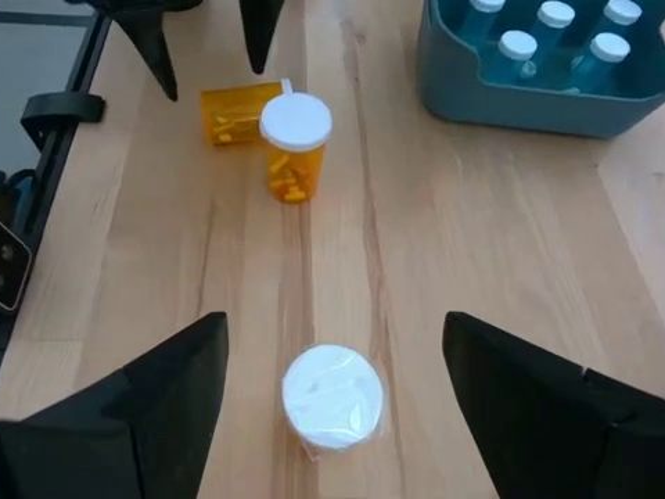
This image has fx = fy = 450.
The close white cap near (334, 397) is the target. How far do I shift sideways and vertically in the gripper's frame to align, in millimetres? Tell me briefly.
It's 8 mm right and 74 mm down.
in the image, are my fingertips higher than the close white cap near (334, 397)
Yes.
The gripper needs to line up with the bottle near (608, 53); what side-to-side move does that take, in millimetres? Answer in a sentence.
The TCP must translate sideways to align with the bottle near (608, 53), by 229 mm right.
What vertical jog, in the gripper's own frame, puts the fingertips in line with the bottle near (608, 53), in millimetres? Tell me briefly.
Move 78 mm up.
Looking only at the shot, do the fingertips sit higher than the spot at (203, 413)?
Yes.
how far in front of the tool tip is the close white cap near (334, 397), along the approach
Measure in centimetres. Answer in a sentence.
The approach-axis offset between the TCP and the close white cap near (334, 397) is 7 cm.
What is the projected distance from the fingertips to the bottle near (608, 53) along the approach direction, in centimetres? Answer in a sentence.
For the fingertips to be even with the bottle near (608, 53), the arm must advance 27 cm.
